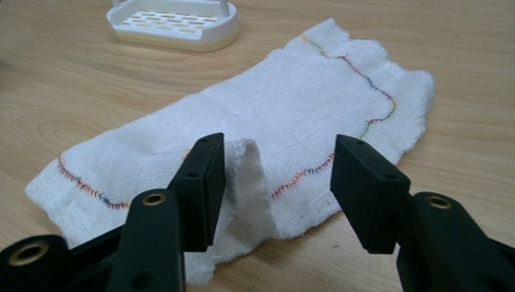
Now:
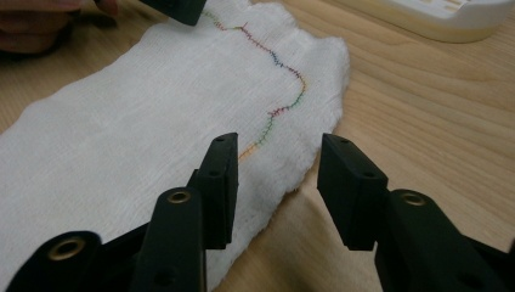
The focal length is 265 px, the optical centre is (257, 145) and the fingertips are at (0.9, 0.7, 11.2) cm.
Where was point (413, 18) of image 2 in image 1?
[187, 43]
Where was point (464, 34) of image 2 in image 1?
[216, 44]
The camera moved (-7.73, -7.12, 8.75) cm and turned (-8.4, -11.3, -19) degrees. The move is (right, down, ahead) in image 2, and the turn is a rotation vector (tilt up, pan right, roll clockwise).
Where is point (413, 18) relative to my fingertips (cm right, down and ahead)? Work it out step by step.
Match in image 1: (187, 43)
Lens distortion: small
Corrected for the turn = (187, 43) rotated by (8.4, 11.3, 19) degrees = (282, -11)
Disparity in x = 282 − 413 = -131 px
Pixels from centre = 282 − 257 = 25 px
Depth = (focal length × move right − pixels from centre × move ahead) ÷ disparity = (265 × (-7.73) − 25 × 8.75) ÷ (-131) = (-2048.45 − 218.75) ÷ (-131) = -2267.2 ÷ (-131) = 17.3 cm
Right of the camera ≈ 10.3 cm
Down from the camera ≈ -8.4 cm
From the fingertips = (right, down, depth) − fingertips = (10.3, -8.4, 17.3) − (0.9, 0.7, 11.2) = (9.4, -9.1, 6.1) cm
Would the fingertips close on that exact spot? no
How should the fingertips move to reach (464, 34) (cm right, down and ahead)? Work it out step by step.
Match in image 1: (216, 44)
Lens distortion: small
Corrected for the turn = (216, 44) rotated by (8.4, 11.3, 19) degrees = (311, -3)
Disparity in x = 311 − 464 = -153 px
Pixels from centre = 311 − 257 = 54 px
Depth = (focal length × move right − pixels from centre × move ahead) ÷ disparity = (265 × (-7.73) − 54 × 8.75) ÷ (-153) = (-2048.45 − 472.5) ÷ (-153) = -2520.95 ÷ (-153) = 16.5 cm
Right of the camera ≈ 13.1 cm
Down from the camera ≈ -7.0 cm
From the fingertips = (right, down, depth) − fingertips = (13.1, -7.0, 16.5) − (0.9, 0.7, 11.2) = (12.2, -7.7, 5.3) cm
Would the fingertips close on that exact spot? no
